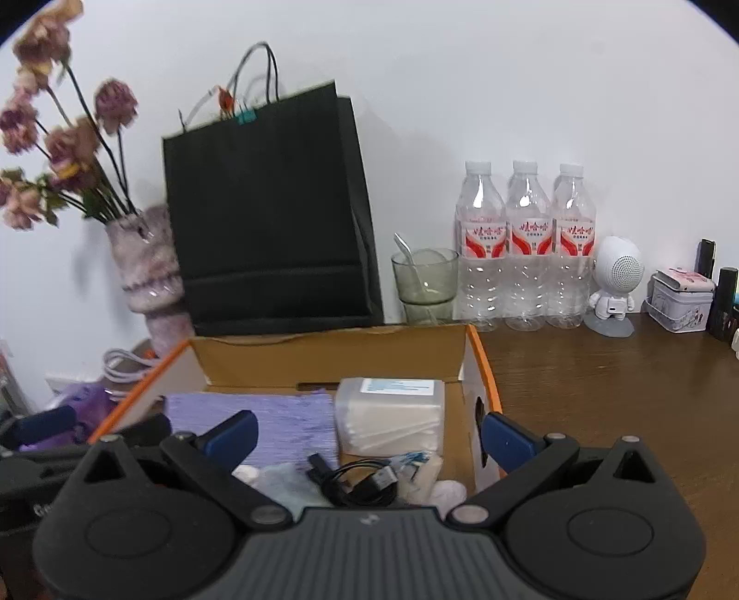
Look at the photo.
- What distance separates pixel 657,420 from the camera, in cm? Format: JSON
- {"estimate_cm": 24.6}
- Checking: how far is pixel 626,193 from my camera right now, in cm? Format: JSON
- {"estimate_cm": 36.4}
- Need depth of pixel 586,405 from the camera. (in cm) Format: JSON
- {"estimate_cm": 29.1}
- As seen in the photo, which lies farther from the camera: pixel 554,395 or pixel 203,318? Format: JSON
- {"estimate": "pixel 203,318"}
